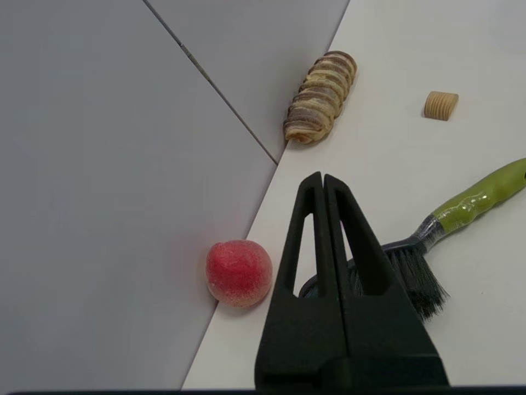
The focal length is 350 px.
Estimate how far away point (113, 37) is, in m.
0.284
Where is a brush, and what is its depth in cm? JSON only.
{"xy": [453, 215], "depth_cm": 33.9}
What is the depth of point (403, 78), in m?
0.489
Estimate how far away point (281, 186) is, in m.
0.482
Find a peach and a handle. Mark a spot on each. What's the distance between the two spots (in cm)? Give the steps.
Peach: at (239, 262), depth ≈ 36.2 cm
Handle: at (497, 187), depth ≈ 33.6 cm
Offset across the image ≈ 26.2 cm
Depth offset = 36.2 - 33.6 = 2.6 cm
Straight-line distance = √(offset across the image² + depth offset²) = √(26.2² + 2.6²) = 26.3 cm
